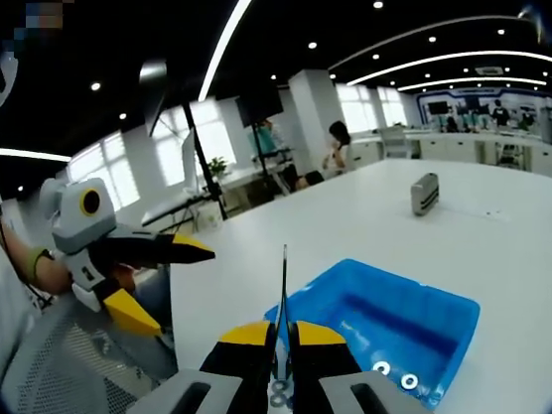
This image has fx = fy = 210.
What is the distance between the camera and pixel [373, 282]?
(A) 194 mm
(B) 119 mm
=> A
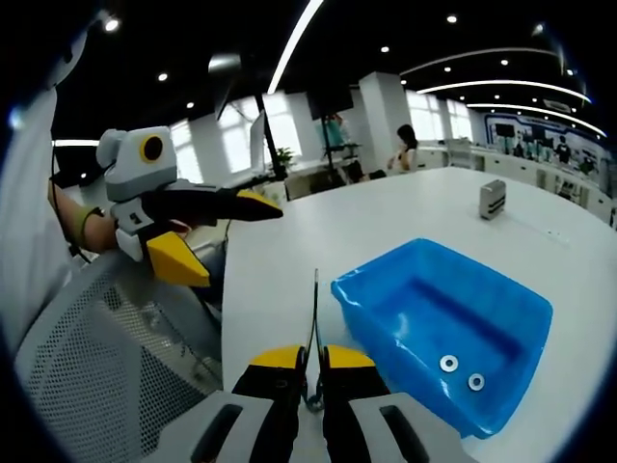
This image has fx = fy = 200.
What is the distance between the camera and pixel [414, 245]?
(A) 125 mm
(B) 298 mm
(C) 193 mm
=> C
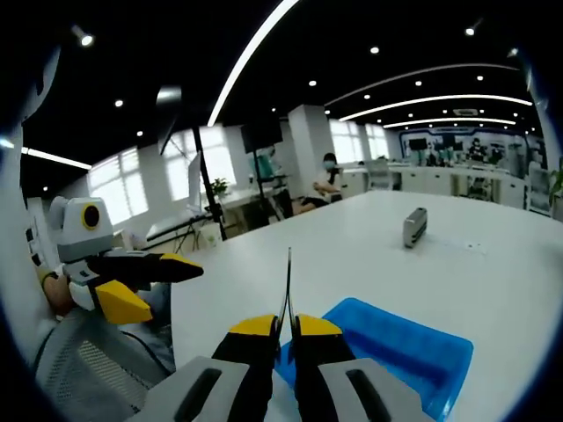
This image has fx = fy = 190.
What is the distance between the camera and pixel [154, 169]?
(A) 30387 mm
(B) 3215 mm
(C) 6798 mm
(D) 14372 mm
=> B
